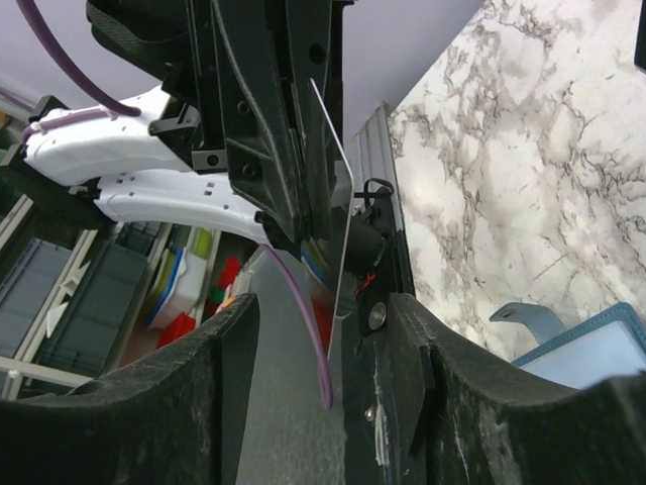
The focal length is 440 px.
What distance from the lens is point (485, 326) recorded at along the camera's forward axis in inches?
13.48

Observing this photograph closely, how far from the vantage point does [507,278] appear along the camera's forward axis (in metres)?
0.341

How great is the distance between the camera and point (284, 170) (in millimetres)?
165

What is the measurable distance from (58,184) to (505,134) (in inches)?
17.65

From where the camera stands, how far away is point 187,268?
2346mm

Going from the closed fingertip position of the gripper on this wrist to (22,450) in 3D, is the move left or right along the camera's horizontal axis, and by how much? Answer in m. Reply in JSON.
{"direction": "left", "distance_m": 0.030}

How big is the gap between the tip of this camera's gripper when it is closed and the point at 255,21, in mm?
118

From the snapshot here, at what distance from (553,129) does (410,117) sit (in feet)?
0.873

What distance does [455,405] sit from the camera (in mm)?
65

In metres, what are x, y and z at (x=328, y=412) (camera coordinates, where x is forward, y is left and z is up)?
(0.493, -0.007, -0.192)

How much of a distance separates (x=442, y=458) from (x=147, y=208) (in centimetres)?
46.7

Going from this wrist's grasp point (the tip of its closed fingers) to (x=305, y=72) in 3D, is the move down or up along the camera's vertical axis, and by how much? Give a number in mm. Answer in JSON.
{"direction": "up", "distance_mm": 90}

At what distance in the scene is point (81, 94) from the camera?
68.5 cm

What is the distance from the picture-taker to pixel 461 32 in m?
0.566

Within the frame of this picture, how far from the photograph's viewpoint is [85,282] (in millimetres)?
2021

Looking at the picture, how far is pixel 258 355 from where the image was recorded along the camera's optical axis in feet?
2.497

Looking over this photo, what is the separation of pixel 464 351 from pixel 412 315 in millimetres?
25

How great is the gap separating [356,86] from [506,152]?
343 millimetres

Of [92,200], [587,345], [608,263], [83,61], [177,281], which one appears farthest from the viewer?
[177,281]

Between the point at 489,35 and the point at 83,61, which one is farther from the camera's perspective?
the point at 83,61

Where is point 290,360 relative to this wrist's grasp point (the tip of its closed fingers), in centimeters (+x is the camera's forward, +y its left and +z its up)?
(48.7, 4.7, -15.1)

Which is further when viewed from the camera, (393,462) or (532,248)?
(393,462)

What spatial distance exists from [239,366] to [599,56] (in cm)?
38.3

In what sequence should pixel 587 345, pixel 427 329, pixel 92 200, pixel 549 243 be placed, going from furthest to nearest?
pixel 92 200 > pixel 549 243 > pixel 587 345 > pixel 427 329

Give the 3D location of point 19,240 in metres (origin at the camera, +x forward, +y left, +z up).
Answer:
(2.086, 1.405, 0.006)

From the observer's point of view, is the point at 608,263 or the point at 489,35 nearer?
the point at 608,263

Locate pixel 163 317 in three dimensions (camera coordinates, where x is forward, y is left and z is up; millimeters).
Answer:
(2300, 823, -390)
